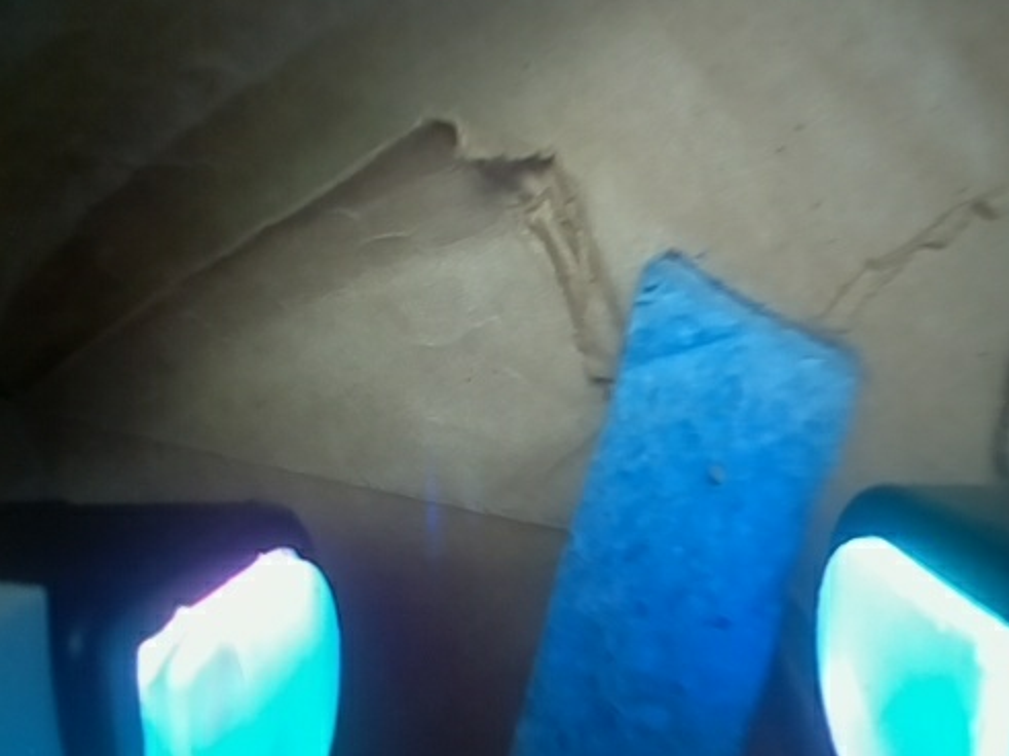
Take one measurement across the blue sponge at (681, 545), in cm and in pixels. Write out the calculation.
True span ≈ 2.4 cm
Endpoints: (575, 516), (789, 575)
Span in pixels = sqrt((789 - 575)^2 + (575 - 516)^2) = 222 px
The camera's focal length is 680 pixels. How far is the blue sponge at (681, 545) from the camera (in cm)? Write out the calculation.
Depth = focal length * true span / span in pixels = 680 * 2.4 / 222 = 7.4 cm
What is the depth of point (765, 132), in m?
0.10
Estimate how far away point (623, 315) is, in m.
0.10
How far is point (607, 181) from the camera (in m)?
0.10
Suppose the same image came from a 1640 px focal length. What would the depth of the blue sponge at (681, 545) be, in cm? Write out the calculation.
Depth = focal length * true span / span in pixels = 1640 * 2.4 / 222 = 17.7 cm
